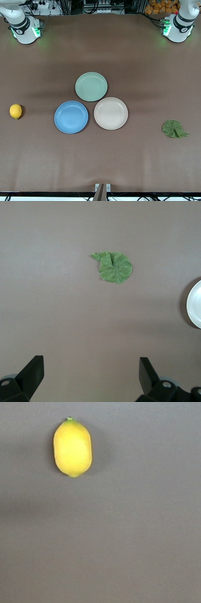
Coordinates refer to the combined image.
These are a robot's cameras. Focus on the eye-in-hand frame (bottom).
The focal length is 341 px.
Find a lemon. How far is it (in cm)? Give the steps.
Position in the image: (73, 446)
Edge pixels: (72, 418), (72, 477)
Size in pixels = 477 - 418 = 59 px
Real size: about 9.2 cm
Depth = focal length * real size / size in pixels = 341 * 9.2 / 59 = 53.2 cm
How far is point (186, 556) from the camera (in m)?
0.618
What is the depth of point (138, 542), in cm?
61.0
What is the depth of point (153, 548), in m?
0.613
